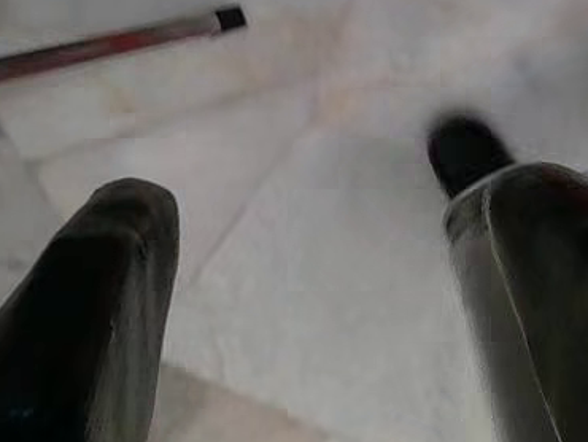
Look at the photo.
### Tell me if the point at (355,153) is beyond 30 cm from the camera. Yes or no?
yes

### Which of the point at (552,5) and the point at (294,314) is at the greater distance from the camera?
the point at (294,314)

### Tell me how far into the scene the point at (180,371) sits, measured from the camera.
74.6 cm

